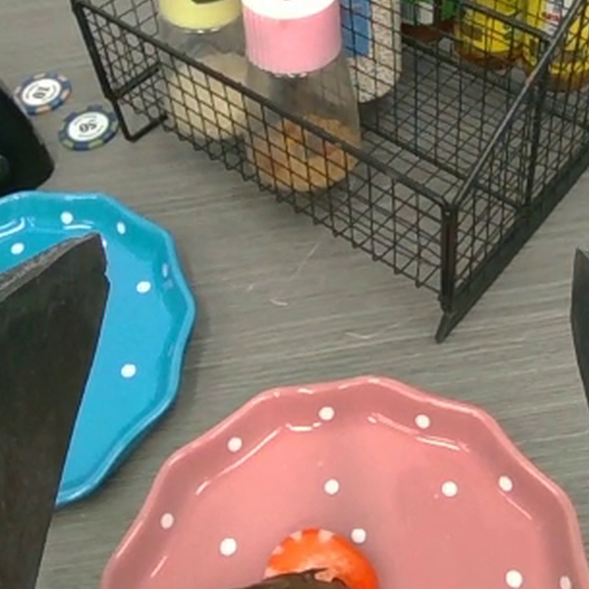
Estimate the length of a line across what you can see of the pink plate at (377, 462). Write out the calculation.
Physical size ≈ 17.9 cm
Edges: (145, 504), (570, 504)
Size in pixels = 570 - 145 = 425 px
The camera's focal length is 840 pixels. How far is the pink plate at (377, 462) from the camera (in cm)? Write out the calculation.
Depth = focal length * physical size / size in pixels = 840 * 17.9 / 425 = 35.4 cm
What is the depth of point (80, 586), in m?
0.356
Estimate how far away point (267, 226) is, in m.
0.485
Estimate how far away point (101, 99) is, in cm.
57.3
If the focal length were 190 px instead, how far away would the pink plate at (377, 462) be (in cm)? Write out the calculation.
Depth = focal length * physical size / size in pixels = 190 * 17.9 / 425 = 8.0 cm
